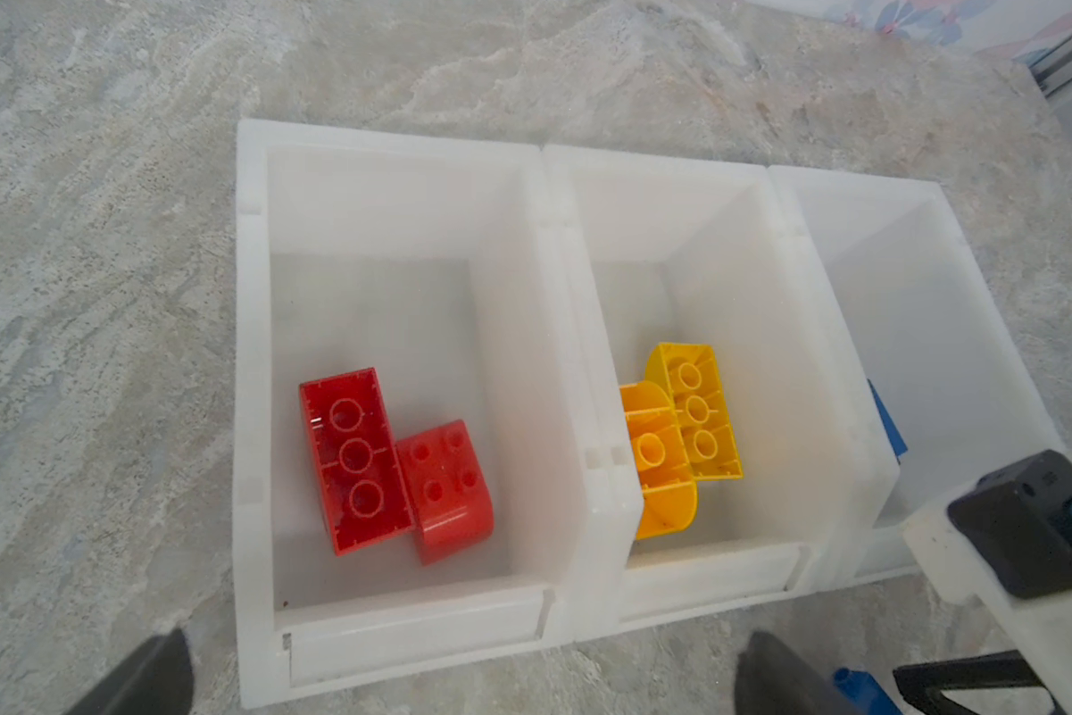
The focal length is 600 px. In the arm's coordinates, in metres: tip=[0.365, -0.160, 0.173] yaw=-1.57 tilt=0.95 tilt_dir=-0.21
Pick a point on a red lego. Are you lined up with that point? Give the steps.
Red lego: at (436, 454)
Where the gripper would land, going straight down: (355, 653)
Gap right in the image: about 0.031 m
Gap up in the image: about 0.068 m
Image right, in the arm's axes = (cos(yaw), sin(yaw)) = (cos(-1.57), sin(-1.57)) = (0.001, -1.000)
Image up, in the arm's axes = (-sin(yaw), cos(yaw)) = (1.000, 0.001)
Move = gap right * image right + gap up * image up = 0.031 * (0.001, -1.000) + 0.068 * (1.000, 0.001) = (0.068, -0.031) m
New position = tip + move = (0.365, -0.160) + (0.068, -0.031) = (0.433, -0.191) m
Distance to move = sqrt(0.068^2 + (-0.031)^2) = 0.075 m
Lined up (within 0.02 m)? 0.075 >= 0.02, so no
